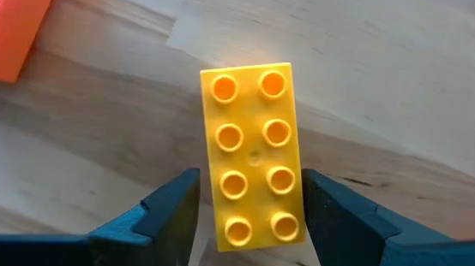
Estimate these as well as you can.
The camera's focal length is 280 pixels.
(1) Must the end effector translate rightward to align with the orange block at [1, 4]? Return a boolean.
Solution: False
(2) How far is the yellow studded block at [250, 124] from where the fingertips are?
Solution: Approximately 2.7 centimetres
